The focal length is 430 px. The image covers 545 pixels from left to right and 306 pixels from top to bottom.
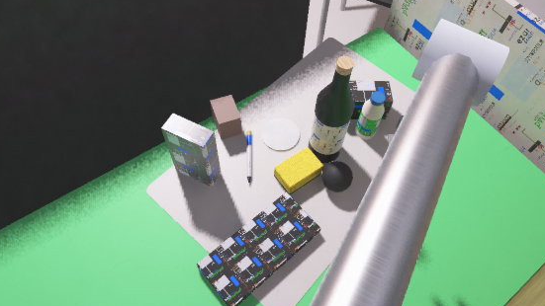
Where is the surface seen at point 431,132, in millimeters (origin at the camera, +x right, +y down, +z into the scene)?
(137, -17, 363)

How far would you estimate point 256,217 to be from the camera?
89.0 cm

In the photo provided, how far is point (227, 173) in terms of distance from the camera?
96.5 centimetres

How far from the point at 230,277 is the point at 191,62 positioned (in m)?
0.74

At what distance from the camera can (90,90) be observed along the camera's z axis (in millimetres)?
1192

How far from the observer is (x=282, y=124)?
102.5cm

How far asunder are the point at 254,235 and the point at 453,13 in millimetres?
704

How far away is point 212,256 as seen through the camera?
851mm

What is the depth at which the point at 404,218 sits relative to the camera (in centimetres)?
31.1

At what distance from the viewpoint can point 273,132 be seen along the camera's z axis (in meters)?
1.01

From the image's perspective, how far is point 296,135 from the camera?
1.01 meters

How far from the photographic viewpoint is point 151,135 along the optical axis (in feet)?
4.96

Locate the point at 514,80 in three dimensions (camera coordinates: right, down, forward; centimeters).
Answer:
(56.2, -16.8, 96.2)

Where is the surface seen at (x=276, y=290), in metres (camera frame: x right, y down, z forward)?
(0.009, 0.261, 0.846)

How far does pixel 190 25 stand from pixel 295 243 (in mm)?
701
